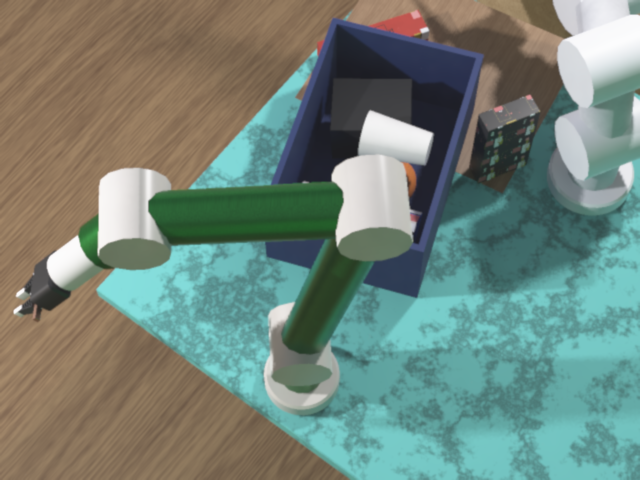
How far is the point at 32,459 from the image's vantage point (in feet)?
9.326

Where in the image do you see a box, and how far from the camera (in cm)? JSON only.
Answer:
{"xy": [503, 138], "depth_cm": 212.9}

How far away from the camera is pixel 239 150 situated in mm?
2274

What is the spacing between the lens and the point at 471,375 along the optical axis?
6.828 feet

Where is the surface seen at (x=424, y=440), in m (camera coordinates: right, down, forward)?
(0.162, 0.312, 2.033)

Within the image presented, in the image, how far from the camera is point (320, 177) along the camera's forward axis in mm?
2243

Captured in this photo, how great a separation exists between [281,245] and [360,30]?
1.266ft

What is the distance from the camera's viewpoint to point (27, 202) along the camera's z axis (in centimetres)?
313.2

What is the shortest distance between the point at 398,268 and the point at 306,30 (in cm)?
142.2

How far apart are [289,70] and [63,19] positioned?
607mm

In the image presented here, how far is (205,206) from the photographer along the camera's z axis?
5.204 feet

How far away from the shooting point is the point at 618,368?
208.5 cm

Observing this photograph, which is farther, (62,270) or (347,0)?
(347,0)

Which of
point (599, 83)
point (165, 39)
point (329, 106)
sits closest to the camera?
point (599, 83)

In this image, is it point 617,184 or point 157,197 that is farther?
point 617,184

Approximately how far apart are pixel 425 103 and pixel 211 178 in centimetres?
40.1

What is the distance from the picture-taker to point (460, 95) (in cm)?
225.9

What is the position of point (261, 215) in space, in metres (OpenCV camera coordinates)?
(-0.070, -0.029, 1.570)
